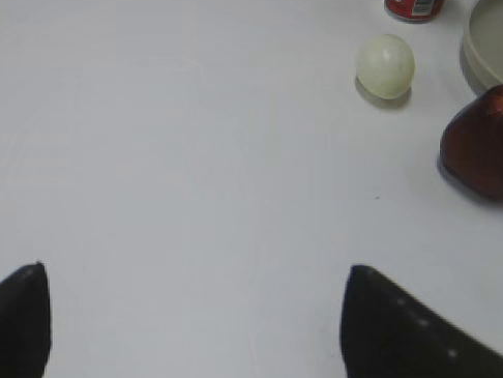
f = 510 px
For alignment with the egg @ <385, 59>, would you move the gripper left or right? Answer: right
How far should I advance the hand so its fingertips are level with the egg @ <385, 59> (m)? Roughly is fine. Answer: 0.31 meters
